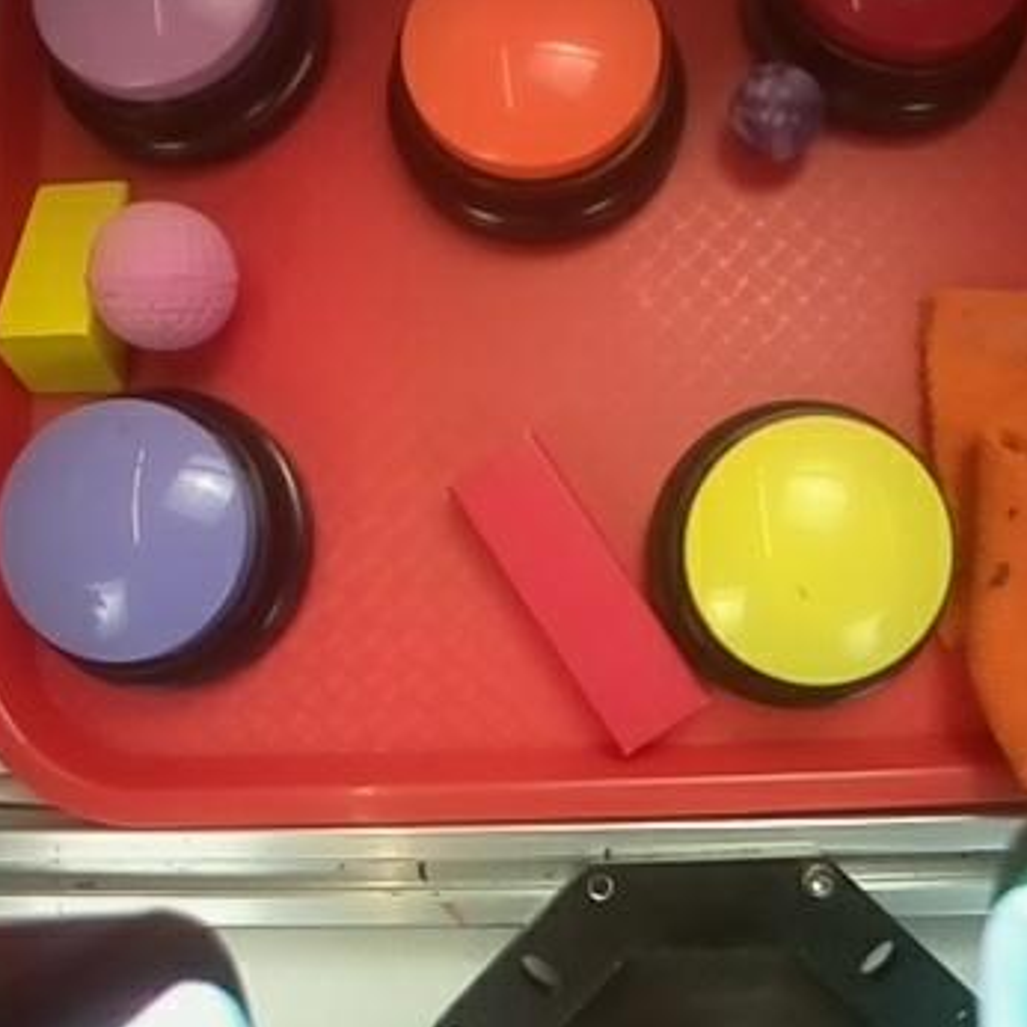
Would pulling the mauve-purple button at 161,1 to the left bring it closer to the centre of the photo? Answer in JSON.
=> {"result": "no"}
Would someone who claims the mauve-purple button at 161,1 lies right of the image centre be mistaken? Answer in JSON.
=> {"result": "yes"}
